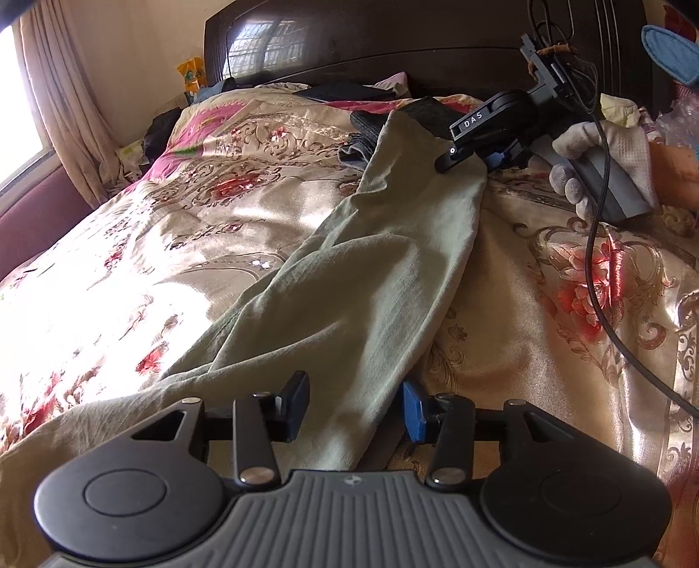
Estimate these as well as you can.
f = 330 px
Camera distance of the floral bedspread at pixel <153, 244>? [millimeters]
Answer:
approximately 448 millimeters
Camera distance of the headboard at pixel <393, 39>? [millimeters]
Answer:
approximately 638 millimeters
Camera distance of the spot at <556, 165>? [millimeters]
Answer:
approximately 230 millimeters
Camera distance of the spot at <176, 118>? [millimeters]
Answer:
approximately 1232 millimeters
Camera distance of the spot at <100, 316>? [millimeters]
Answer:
approximately 321 millimeters
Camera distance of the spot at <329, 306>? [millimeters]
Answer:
approximately 201 millimeters
